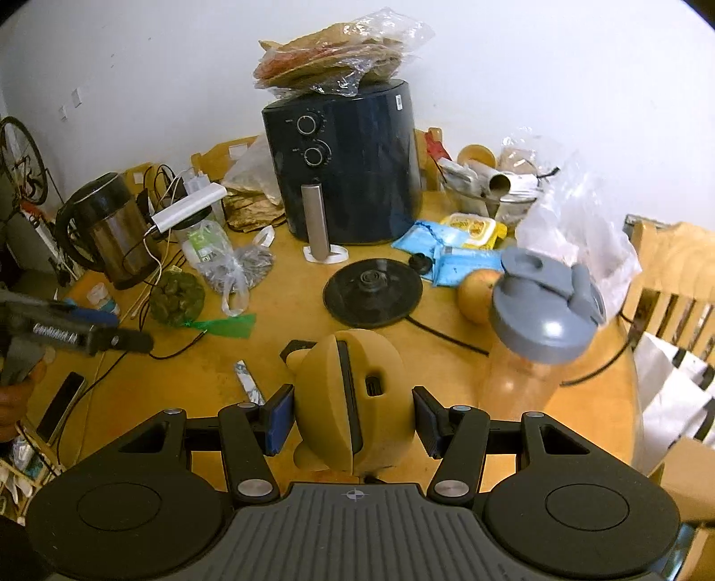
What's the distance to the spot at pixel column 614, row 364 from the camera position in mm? 353 millimetres.
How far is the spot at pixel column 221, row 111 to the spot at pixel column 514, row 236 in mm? 812 millimetres.
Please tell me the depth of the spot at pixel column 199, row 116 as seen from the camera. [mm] 751 millimetres.
